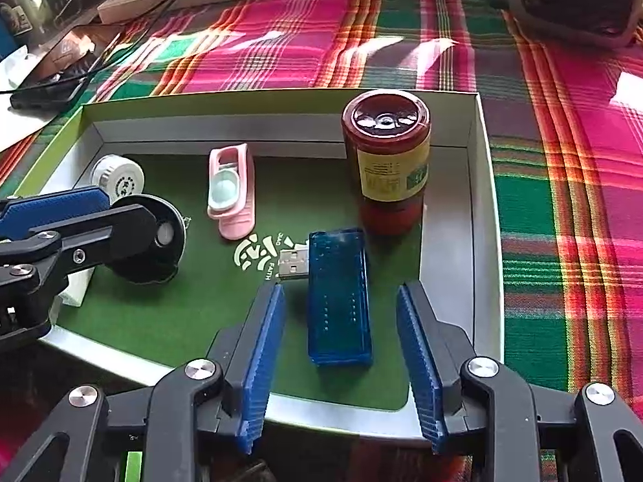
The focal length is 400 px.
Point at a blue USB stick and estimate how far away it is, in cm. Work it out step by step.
Location: (337, 296)
Edge pixels: (306, 298), (368, 297)
Size in the image = √((368 - 306)² + (298 - 297)²) = 62 px
Actual size ≈ 2.2 cm
Distance = focal length · actual size / size in the image = 400 · 2.2 / 62 = 14.2 cm
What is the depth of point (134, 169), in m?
0.195
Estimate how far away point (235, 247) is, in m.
0.177
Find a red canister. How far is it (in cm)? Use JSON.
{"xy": [391, 160], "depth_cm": 13.4}
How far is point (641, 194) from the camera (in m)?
0.169
